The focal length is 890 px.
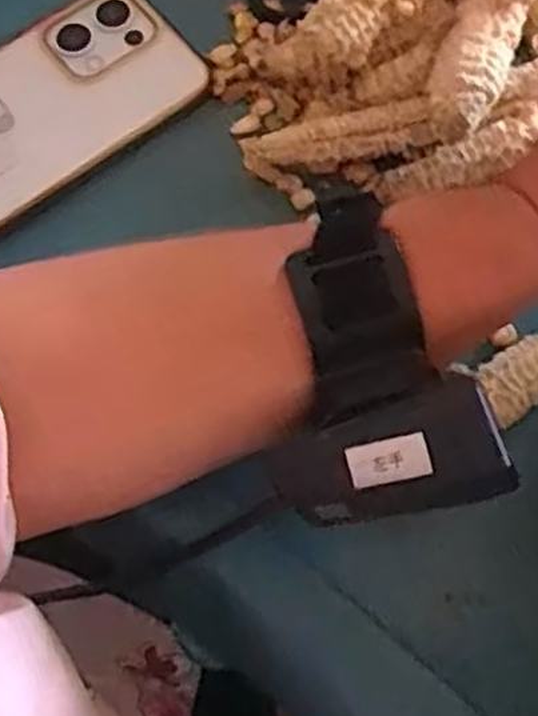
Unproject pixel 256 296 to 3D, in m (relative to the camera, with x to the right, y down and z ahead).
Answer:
(-0.004, -0.019, 0.275)

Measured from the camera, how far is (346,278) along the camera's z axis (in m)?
0.277

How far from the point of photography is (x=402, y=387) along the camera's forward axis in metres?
0.284

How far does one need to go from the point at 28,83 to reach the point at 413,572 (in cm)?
25.1

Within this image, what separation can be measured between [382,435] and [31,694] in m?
0.123

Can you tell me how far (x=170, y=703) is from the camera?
1.478 ft

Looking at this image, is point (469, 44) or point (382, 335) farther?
point (469, 44)

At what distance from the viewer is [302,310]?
277 millimetres

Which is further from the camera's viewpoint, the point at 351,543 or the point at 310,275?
the point at 351,543

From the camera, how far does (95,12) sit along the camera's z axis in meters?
0.385

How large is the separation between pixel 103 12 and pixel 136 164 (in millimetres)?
83

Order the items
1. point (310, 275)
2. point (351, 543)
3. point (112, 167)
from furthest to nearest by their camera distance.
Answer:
point (112, 167)
point (351, 543)
point (310, 275)

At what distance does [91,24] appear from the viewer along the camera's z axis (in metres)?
0.383

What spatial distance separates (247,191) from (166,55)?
74 millimetres

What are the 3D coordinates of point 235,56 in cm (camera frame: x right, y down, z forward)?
(-1.4, -13.4, 38.2)

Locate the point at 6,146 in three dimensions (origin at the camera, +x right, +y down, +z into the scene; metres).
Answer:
(-0.113, -0.091, 0.369)

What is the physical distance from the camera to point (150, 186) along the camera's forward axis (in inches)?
14.47

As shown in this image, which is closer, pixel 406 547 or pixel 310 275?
pixel 310 275

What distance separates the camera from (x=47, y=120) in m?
0.372

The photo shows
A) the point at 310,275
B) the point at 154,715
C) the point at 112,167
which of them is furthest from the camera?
the point at 154,715

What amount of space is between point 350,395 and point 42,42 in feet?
0.713

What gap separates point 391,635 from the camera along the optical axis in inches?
13.08

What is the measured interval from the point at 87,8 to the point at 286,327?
0.660 feet
